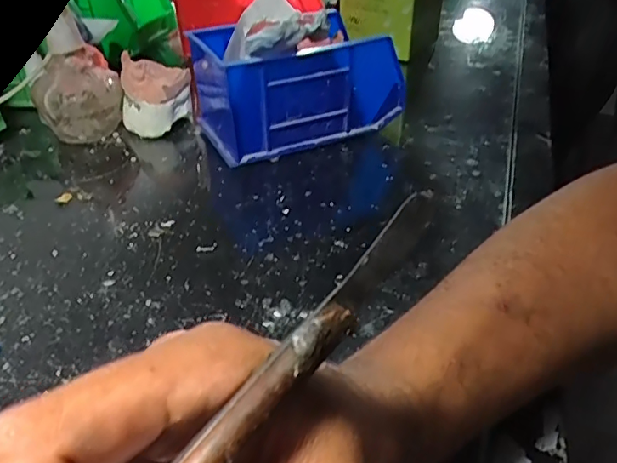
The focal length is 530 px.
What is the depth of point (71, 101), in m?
0.459
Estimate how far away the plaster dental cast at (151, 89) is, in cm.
50.4
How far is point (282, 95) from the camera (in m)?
0.430
